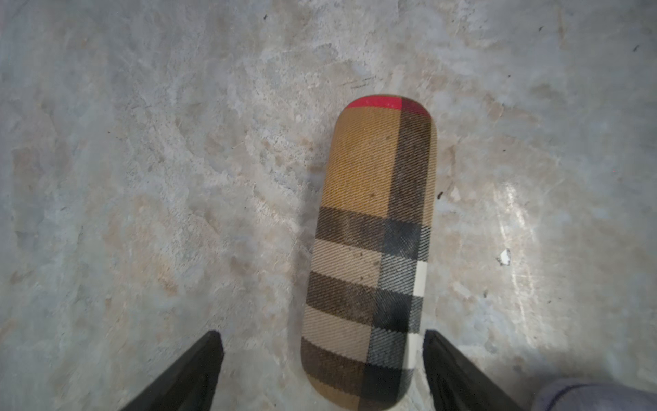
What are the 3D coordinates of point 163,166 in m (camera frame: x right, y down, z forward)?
(-0.140, -0.035, 0.201)

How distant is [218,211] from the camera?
18.2 centimetres

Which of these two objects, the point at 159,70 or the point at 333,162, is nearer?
the point at 333,162

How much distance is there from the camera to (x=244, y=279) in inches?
6.60

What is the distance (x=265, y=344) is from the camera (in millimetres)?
157

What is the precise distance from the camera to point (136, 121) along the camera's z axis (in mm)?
217

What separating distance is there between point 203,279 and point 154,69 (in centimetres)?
19.8

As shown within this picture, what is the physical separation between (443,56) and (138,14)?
30.1 centimetres

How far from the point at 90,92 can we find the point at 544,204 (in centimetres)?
40.1

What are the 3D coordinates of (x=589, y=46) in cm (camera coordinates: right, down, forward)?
(16.5, -9.5, 14.3)

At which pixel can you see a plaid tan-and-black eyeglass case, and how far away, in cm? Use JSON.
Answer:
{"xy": [370, 249], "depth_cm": 11.5}

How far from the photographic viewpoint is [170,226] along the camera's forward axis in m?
0.190

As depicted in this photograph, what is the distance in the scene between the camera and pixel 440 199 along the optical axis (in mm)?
148

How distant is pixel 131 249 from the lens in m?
0.196

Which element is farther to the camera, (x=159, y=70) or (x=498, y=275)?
(x=159, y=70)

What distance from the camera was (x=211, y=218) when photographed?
0.182 metres

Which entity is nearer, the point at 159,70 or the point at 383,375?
the point at 383,375

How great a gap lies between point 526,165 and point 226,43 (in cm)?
24.9
